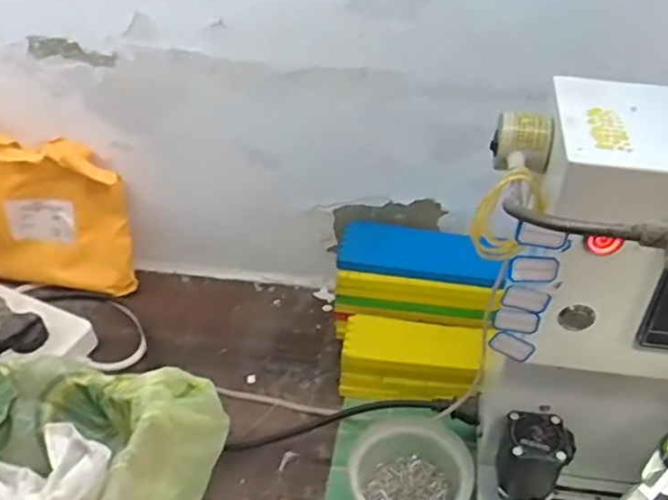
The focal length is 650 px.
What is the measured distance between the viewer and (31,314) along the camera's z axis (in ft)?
2.087

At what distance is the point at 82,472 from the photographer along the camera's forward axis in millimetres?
479

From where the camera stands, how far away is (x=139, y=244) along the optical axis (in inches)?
29.19

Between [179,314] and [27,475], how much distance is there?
249 mm

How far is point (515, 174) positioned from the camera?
0.354 m

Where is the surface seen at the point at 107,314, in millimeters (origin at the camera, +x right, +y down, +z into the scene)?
(-240, 69, 713)

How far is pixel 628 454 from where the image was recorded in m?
0.514

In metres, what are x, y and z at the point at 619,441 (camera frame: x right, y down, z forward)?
(0.224, 0.151, 0.497)

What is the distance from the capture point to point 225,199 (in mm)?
696

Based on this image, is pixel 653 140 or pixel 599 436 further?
pixel 599 436

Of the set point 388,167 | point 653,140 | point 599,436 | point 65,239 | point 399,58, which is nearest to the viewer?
point 653,140

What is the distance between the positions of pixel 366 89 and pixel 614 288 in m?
0.316

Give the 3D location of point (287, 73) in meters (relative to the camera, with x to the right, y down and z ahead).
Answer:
(-0.041, -0.160, 0.598)

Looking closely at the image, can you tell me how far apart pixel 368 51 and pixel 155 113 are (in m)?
0.220

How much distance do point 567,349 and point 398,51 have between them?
0.304 m

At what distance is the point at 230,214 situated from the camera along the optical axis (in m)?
0.708

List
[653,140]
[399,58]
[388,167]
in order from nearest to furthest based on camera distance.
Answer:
1. [653,140]
2. [399,58]
3. [388,167]

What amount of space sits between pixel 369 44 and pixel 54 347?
16.39 inches

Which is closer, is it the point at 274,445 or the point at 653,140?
the point at 653,140

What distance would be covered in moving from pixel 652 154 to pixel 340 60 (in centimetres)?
32.6

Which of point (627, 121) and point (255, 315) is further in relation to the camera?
point (255, 315)

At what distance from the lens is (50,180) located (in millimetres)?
674

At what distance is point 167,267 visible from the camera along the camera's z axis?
758mm
